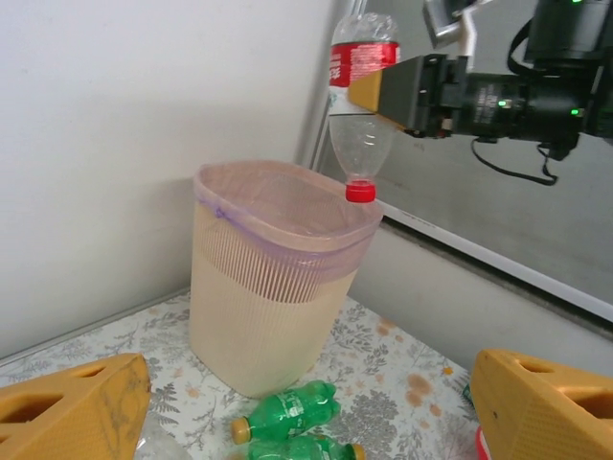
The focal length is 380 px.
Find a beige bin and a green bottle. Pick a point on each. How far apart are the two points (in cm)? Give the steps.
Beige bin: at (282, 241), depth ≈ 43.6 cm
Green bottle: at (290, 412), depth ≈ 50.4 cm
Difference across the image ≈ 23.1 cm
Depth difference = 50.4 - 43.6 = 6.8 cm
Straight-line distance = sqrt(difference across the image^2 + depth difference^2) = sqrt(23.1^2 + 6.8^2) = 24.1 cm
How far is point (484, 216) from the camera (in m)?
0.788
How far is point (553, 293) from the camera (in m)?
0.737
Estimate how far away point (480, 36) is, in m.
0.716
